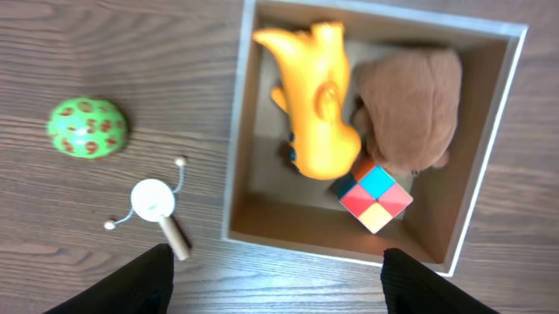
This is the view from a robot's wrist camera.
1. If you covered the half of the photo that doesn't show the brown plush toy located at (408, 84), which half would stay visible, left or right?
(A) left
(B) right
(B)
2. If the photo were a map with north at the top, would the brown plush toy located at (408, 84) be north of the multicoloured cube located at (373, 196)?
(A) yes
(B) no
(A)
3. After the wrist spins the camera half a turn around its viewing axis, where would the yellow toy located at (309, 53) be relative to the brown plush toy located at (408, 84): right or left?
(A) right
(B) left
(A)
